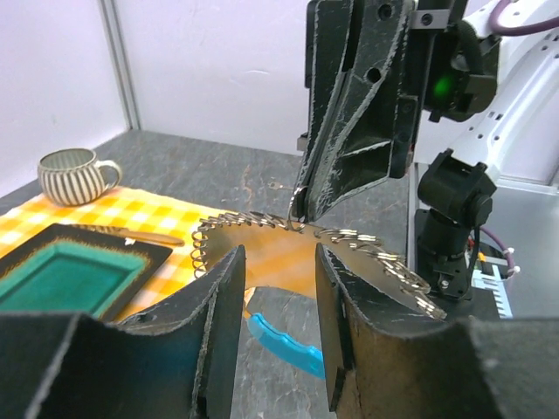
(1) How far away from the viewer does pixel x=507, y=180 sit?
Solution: 71.5 cm.
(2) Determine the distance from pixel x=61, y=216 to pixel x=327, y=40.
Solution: 54.8 cm.
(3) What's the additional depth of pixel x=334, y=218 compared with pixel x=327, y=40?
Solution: 40.0 cm.
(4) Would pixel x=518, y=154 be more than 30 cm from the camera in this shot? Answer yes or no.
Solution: Yes.
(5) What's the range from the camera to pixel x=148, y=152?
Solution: 77.9 cm.
